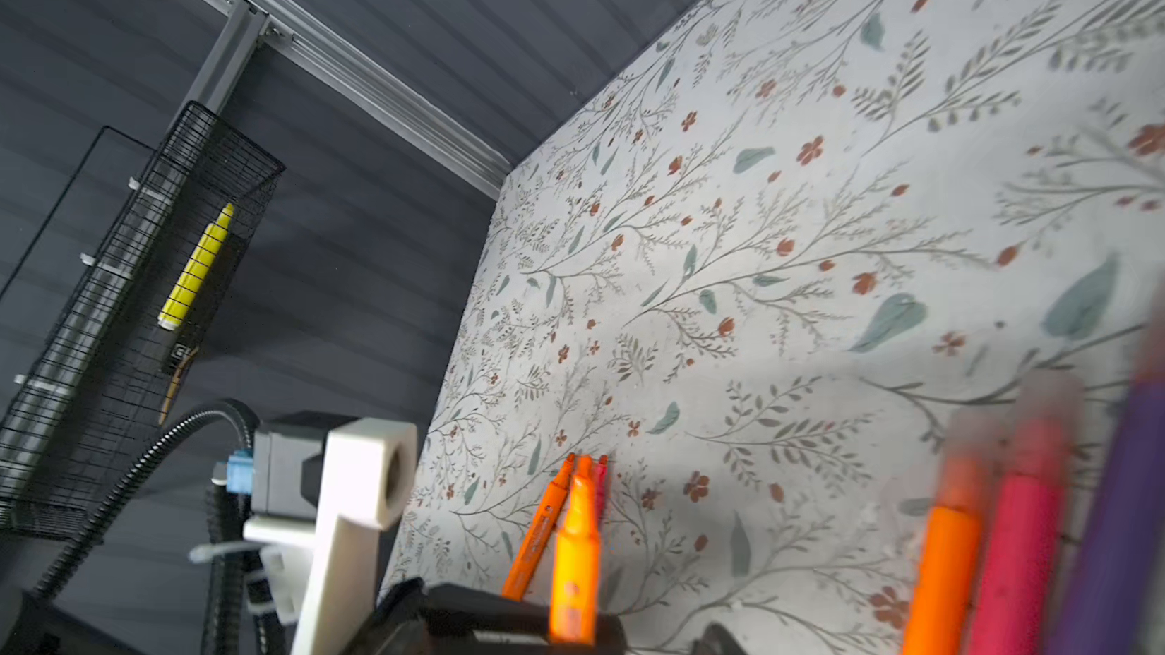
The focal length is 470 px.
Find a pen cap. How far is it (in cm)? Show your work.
Position in the image: (1046, 415)
Edges: (1033, 477), (1054, 370)
Size in pixels = √((1054 − 1033)² + (477 − 370)²) = 109 px
Actual size ≈ 3.8 cm
Distance from the camera = focal length × actual size ÷ size in pixels = 470 × 3.8 ÷ 109 = 16.4 cm
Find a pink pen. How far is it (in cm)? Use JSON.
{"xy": [1026, 521], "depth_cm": 14.9}
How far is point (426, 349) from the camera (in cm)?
70.5
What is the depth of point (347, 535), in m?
0.160
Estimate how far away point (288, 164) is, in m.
0.625
